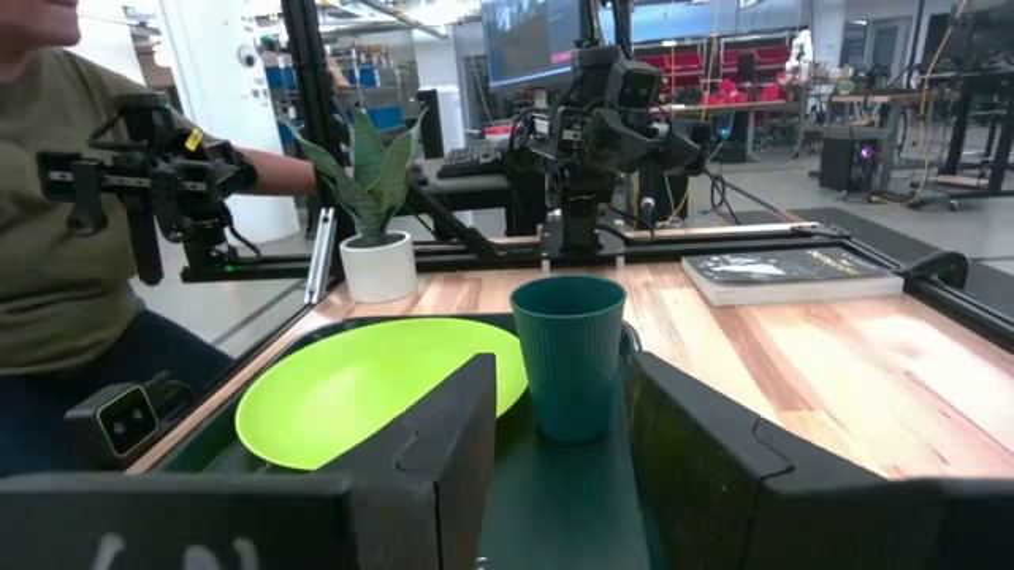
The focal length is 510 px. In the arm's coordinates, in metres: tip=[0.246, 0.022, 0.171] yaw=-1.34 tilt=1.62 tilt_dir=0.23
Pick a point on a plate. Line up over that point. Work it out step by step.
Plate: at (343, 385)
Where the gripper would land: below the picture
Offset right in the picture ≈ -0.184 m
Offset up in the picture ≈ 0.325 m
Picture right, in the arm's axes = (cos(yaw), sin(yaw)) = (cos(-1.34), sin(-1.34)) = (0.229, -0.973)
Picture up, in the arm's axes = (-sin(yaw), cos(yaw)) = (0.973, 0.229)
Move = offset right · picture right + offset up · picture up = -0.184 · (0.229, -0.973) + 0.325 · (0.973, 0.229) = (0.274, 0.253) m
New position = tip + move = (0.246, 0.022) + (0.274, 0.253) = (0.520, 0.275) m
Length of the move = √(0.274² + 0.253²) = 0.373 m
Lined up already (within 0.02 m)? 0.373 ≥ 0.02, so no
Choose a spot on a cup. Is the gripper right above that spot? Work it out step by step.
Cup: at (564, 380)
Where the gripper would land: below the picture
Offset right in the picture ≈ 0.014 m
Offset up in the picture ≈ 0.216 m
Picture right, in the arm's axes = (cos(yaw), sin(yaw)) = (cos(-1.34), sin(-1.34)) = (0.229, -0.973)
Picture up, in the arm's axes = (-sin(yaw), cos(yaw)) = (0.973, 0.229)
Move = offset right · picture right + offset up · picture up = 0.014 · (0.229, -0.973) + 0.216 · (0.973, 0.229) = (0.213, 0.036) m
New position = tip + move = (0.246, 0.022) + (0.213, 0.036) = (0.459, 0.058) m
Length of the move = √(0.213² + 0.036²) = 0.216 m
Lined up (within 0.02 m)? 0.216 ≥ 0.02, so no
